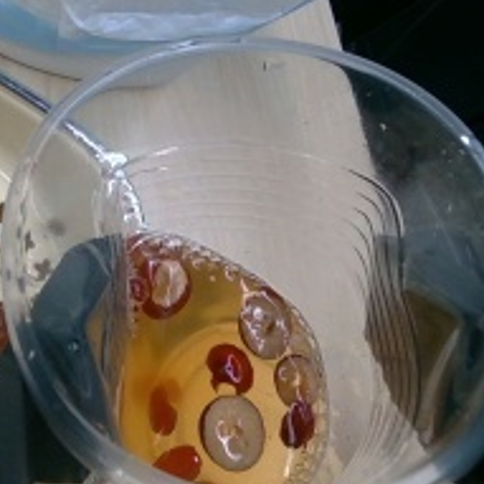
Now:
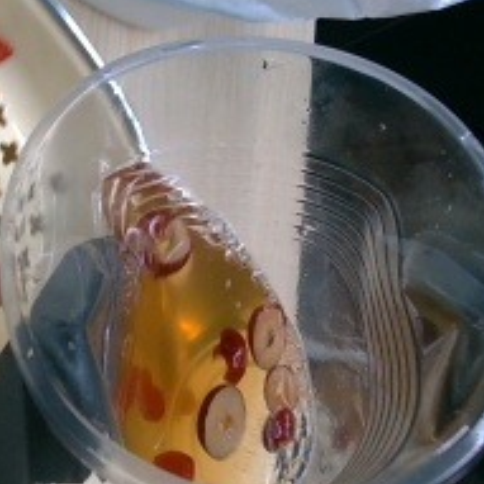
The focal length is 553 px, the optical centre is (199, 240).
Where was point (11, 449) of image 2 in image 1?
on the gripper
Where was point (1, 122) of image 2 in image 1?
out of view
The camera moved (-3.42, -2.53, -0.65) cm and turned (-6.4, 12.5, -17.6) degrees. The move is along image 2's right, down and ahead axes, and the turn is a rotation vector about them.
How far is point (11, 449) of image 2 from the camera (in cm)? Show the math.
Match in image 1: it moves with the camera, so can't triangulate
Estimated depth: about 5.8 cm
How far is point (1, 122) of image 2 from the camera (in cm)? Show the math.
Match in image 1: out of view, so can't triangulate
Estimated depth: about 15.7 cm
